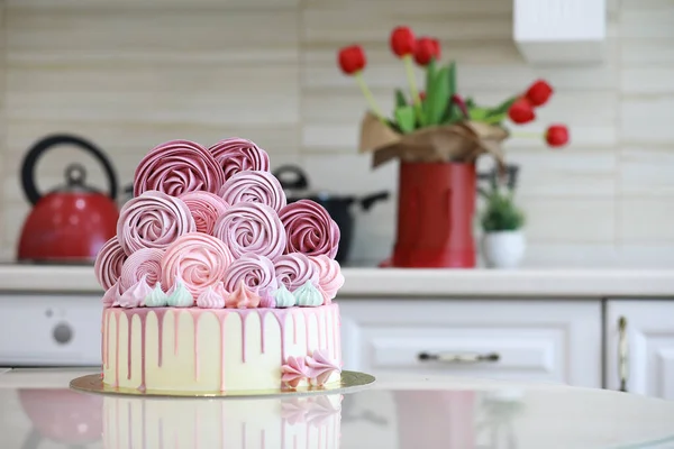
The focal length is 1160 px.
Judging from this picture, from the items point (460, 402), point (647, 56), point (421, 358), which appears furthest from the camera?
point (647, 56)

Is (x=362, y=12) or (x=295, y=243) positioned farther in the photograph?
(x=362, y=12)

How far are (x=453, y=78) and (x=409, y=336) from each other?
0.52 meters

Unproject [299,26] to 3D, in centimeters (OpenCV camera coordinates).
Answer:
(-9, -46, 267)

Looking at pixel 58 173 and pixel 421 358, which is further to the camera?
pixel 58 173

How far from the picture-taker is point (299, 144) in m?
2.65

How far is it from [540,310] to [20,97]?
4.60ft

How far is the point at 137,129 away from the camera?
2695 mm

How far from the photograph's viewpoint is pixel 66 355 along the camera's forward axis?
2078mm

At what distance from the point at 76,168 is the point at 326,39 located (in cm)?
65

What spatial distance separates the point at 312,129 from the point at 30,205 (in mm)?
686

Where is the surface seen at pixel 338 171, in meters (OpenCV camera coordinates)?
(0.00, -0.12, 2.64)

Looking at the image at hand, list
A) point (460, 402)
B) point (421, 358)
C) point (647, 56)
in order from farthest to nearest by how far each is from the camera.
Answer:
point (647, 56) > point (421, 358) > point (460, 402)

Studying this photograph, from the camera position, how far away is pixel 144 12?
106 inches

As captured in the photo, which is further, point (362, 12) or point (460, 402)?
point (362, 12)

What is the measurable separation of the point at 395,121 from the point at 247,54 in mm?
586

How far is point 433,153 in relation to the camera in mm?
2193

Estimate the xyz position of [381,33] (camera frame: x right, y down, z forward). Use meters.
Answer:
(0.10, -0.44, 2.63)

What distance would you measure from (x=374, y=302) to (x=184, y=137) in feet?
2.86

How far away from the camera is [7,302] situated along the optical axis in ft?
6.87

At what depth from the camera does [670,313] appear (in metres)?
1.98

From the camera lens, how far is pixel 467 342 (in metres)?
2.00

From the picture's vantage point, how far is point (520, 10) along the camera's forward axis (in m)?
2.26
